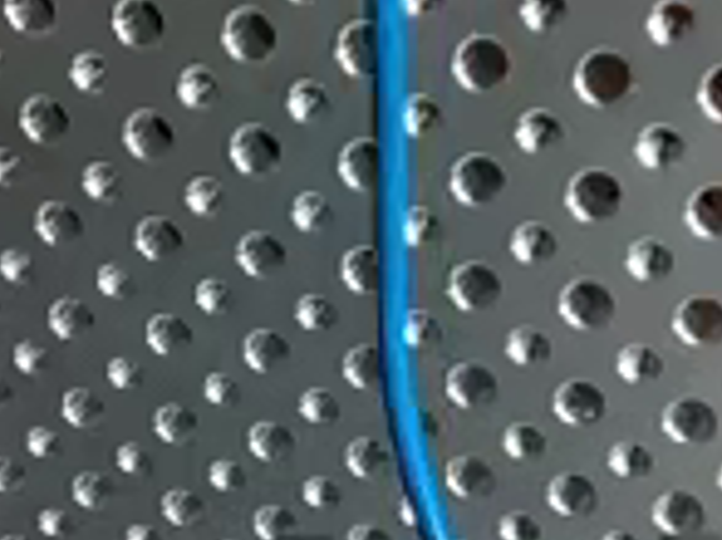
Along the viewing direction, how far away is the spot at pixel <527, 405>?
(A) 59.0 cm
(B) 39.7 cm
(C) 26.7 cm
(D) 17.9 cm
C
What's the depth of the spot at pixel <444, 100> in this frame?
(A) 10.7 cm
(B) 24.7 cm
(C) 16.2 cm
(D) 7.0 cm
B
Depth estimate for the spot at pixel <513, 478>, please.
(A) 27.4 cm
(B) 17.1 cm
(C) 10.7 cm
A
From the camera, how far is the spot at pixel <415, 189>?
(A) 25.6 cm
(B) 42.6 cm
A
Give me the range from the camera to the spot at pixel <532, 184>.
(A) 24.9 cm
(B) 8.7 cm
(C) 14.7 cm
A
